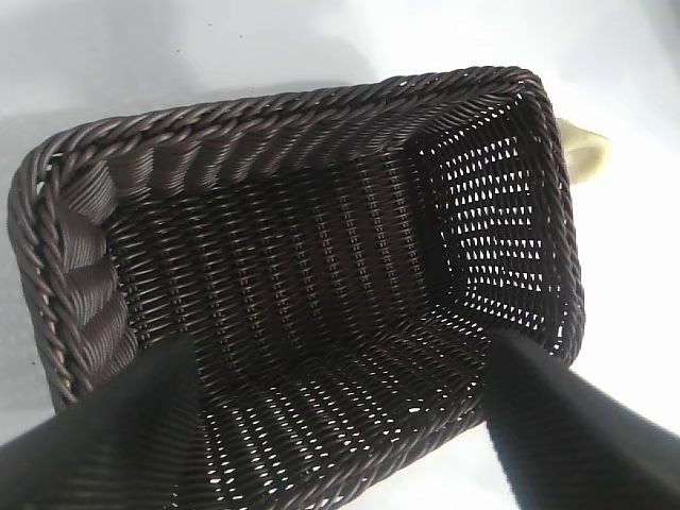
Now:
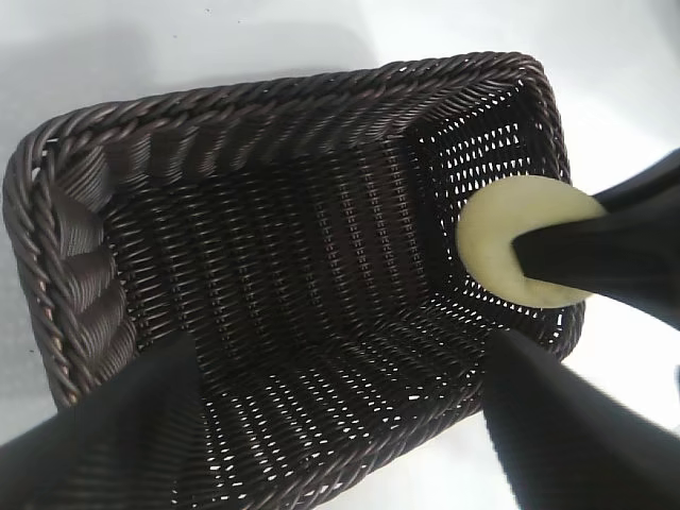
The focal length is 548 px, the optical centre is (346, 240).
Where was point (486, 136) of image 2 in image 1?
[485, 149]
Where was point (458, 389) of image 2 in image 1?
[459, 401]
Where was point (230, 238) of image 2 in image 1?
[231, 250]
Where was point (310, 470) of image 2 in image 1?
[311, 483]
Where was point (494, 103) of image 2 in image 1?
[493, 116]
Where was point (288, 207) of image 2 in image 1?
[289, 219]
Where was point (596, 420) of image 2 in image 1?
on the gripper
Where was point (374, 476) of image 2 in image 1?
[374, 491]
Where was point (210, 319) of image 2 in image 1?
[211, 331]
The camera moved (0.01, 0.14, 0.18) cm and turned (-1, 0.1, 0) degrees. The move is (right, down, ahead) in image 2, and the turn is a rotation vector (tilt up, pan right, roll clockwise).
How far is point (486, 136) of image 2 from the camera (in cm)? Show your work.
Match in image 1: (485, 149)
Lens distortion: small
With the camera's turn undone = (485, 149) rotated by (1, -0.1, 0) degrees = (484, 139)
Shift in y = 139 − 136 = 3 px, too small to triangulate
Estimated depth ≈ 34.9 cm
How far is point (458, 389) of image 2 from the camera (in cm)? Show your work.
Match in image 1: (459, 401)
Lens distortion: small
With the camera's turn undone = (459, 401) rotated by (1, -0.1, 0) degrees = (457, 391)
Shift in y = 391 − 389 = 2 px, too small to triangulate
Estimated depth ≈ 29.8 cm
